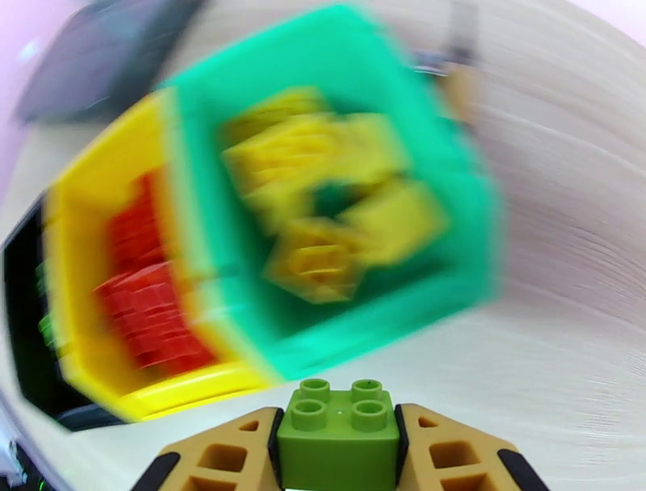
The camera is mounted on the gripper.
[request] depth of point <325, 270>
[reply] 6.5 in
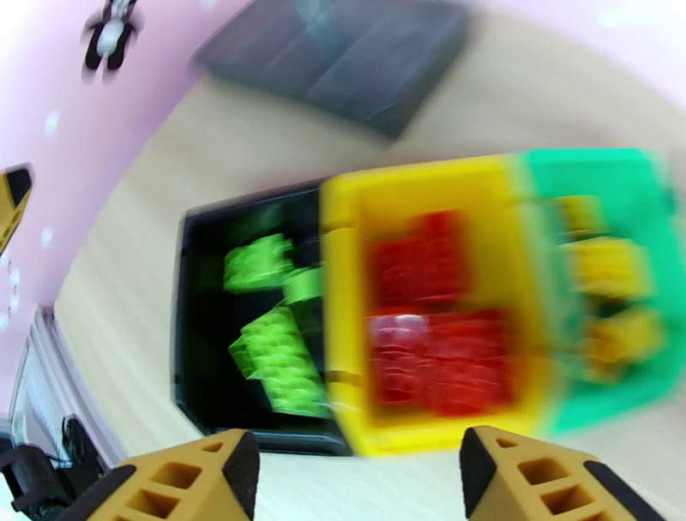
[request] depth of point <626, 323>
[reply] 7.6 in
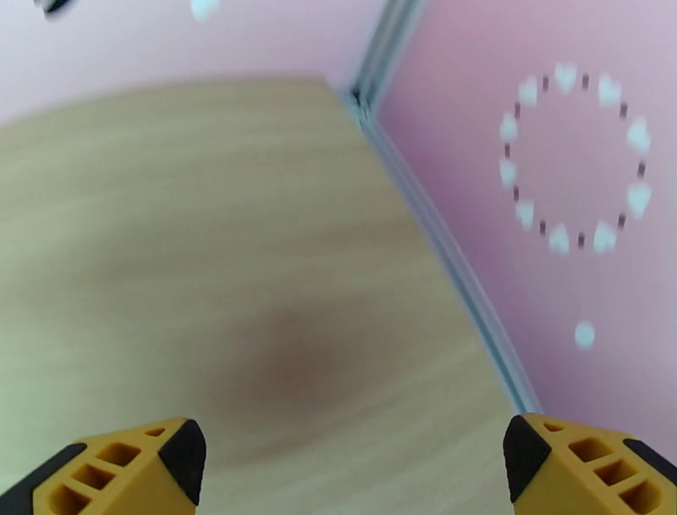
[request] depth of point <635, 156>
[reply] 7.7 in
